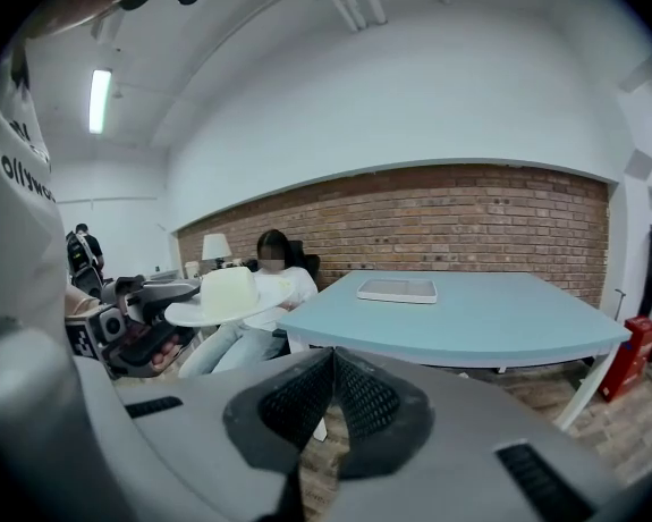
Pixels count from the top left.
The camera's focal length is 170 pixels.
Q1. The spot at (301, 121) is how far from the spot at (217, 143) in inches? Roughly is fine.
A1. 47 inches

Q2. Find the distance between the spot at (354, 171) and the camera. Measure in inches. Roughly is fine.
A2. 40 inches

Q3. The spot at (217, 143) is how far from the camera in inches? Roughly is fine.
A3. 62 inches

